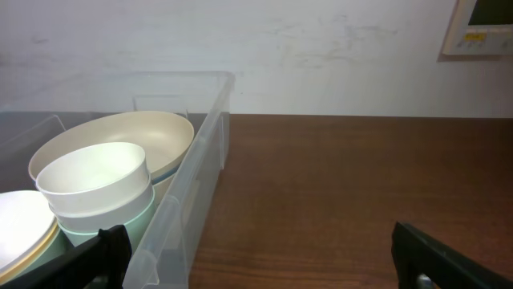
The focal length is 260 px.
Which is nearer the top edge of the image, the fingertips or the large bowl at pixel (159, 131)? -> The large bowl at pixel (159, 131)
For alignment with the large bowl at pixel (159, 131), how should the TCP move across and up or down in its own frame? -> Left 16 centimeters and down 9 centimeters
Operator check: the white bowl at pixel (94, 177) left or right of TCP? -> Left
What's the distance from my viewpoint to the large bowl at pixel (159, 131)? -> Approx. 43 centimeters
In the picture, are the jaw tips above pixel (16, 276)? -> Yes
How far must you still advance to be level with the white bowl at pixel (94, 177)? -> Approx. 15 centimeters
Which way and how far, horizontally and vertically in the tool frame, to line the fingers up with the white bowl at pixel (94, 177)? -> Left 16 centimeters and down 7 centimeters
